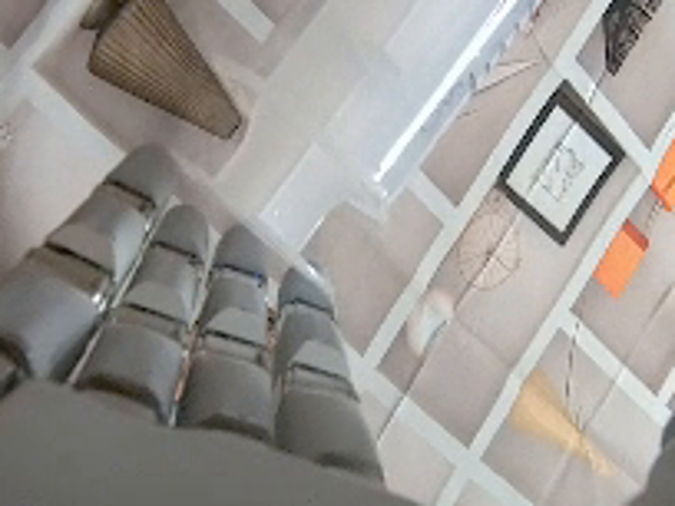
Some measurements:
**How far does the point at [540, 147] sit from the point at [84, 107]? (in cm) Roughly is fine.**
Approx. 40 cm.

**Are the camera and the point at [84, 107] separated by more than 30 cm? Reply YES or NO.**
YES.

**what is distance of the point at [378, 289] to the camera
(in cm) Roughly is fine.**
Approx. 64 cm.

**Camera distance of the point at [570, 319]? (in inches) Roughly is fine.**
Approx. 28 in.

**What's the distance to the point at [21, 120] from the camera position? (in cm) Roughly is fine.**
Approx. 53 cm.

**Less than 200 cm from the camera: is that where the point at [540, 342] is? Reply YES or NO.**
YES.

